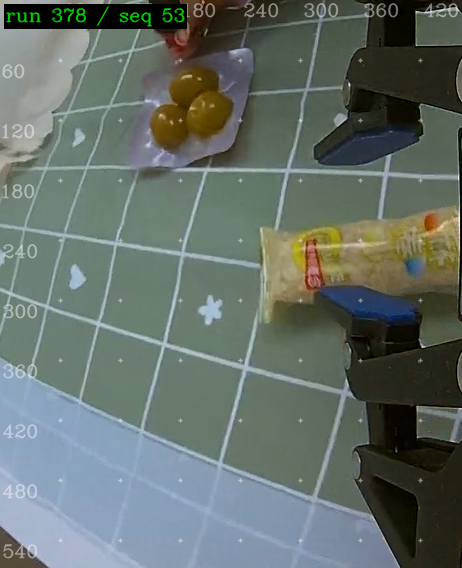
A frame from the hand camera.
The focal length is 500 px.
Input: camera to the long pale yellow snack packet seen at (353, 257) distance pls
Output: about 18.8 cm
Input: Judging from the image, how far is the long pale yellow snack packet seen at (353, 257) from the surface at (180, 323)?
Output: about 10.2 cm
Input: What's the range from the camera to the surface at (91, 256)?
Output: about 29.5 cm
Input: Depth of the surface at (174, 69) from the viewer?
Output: about 29.7 cm
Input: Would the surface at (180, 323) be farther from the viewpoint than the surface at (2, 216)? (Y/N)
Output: N
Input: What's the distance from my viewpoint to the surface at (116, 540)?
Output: about 24.4 cm
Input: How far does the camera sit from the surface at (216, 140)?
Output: about 26.1 cm
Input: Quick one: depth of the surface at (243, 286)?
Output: about 23.8 cm
